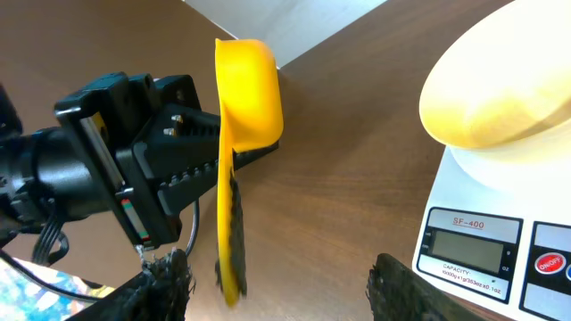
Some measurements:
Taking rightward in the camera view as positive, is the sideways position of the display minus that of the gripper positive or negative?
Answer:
positive
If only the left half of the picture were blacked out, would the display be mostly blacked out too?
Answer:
no
